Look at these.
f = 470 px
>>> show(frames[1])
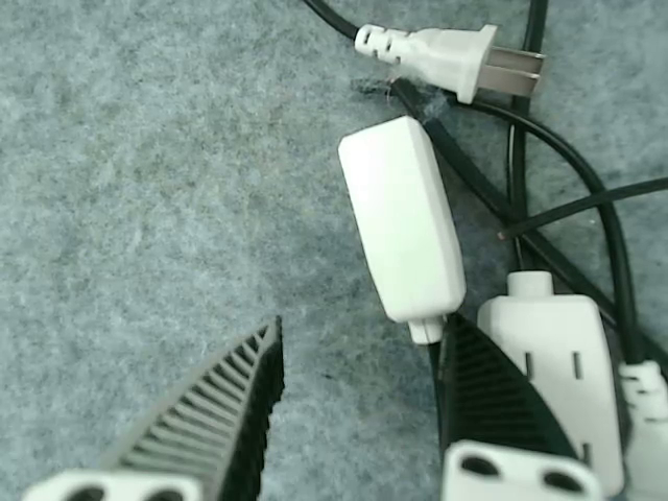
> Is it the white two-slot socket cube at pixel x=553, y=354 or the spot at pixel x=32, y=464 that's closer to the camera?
the white two-slot socket cube at pixel x=553, y=354
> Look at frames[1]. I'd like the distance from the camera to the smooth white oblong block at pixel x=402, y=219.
roughly 11.6 cm
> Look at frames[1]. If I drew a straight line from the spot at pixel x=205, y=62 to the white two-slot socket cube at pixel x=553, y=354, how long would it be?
roughly 13.3 cm
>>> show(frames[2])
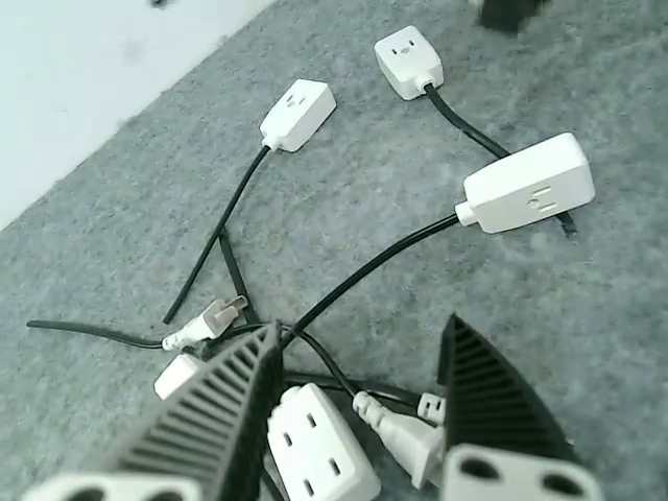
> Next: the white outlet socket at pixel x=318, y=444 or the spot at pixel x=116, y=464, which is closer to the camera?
the spot at pixel x=116, y=464
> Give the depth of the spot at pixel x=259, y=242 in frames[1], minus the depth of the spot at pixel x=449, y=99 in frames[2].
-14.3 cm
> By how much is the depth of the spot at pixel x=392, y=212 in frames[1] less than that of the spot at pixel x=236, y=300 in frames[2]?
13.2 cm
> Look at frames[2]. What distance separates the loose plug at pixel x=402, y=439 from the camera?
roughly 17.5 cm
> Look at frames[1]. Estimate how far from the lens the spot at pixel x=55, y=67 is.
roughly 15.4 cm
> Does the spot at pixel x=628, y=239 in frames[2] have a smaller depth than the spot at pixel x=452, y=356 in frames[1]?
nope
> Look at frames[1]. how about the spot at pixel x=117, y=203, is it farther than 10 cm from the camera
yep
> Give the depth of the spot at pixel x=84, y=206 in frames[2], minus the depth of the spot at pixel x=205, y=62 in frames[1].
23.0 cm
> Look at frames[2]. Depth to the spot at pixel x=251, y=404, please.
roughly 9.3 cm
